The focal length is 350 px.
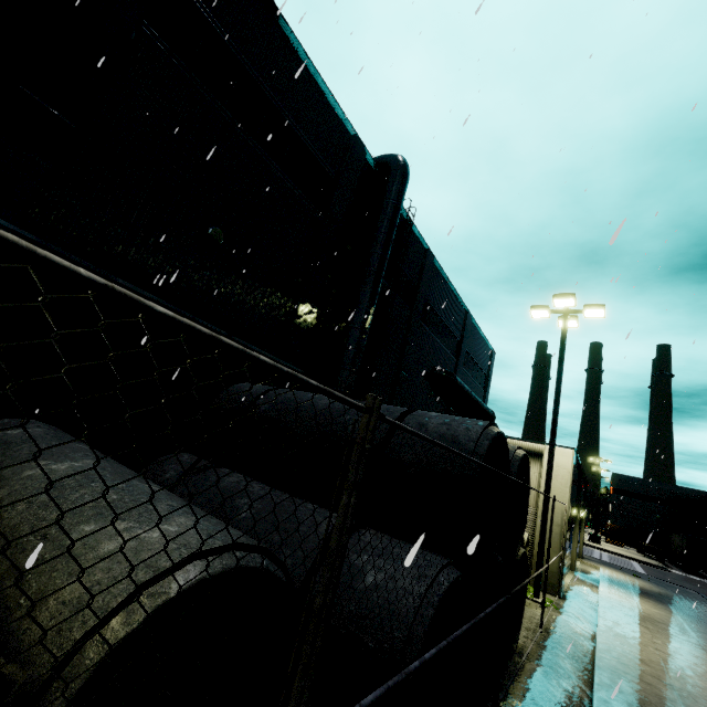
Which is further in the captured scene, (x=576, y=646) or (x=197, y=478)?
(x=576, y=646)

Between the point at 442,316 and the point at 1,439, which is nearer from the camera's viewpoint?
the point at 1,439

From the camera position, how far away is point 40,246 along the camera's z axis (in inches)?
275

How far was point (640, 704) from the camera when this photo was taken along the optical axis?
5840mm

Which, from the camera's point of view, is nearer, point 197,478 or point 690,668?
point 197,478

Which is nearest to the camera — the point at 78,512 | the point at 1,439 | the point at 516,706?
the point at 78,512

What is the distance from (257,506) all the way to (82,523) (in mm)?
2523

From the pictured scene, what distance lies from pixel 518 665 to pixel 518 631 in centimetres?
104

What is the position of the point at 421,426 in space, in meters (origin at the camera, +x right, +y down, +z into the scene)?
(0.96, 1.04, 4.99)

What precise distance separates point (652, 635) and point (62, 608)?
47.5 feet

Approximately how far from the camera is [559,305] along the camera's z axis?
514 inches

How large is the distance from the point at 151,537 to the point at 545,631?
32.9 feet

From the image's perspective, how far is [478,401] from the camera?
87.9 ft

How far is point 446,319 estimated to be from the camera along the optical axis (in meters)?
24.0

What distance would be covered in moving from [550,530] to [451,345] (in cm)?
1710

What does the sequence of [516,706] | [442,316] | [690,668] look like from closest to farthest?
[516,706]
[690,668]
[442,316]

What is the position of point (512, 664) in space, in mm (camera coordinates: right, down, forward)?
(2843, 5577, 6340)

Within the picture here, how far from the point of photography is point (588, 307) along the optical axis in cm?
1282

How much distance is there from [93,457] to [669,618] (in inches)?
748

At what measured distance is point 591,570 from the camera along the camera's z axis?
20.5 m

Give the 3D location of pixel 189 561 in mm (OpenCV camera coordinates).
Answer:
(-1061, 1347, 2287)

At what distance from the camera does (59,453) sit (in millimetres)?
4082

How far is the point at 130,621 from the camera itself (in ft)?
6.39
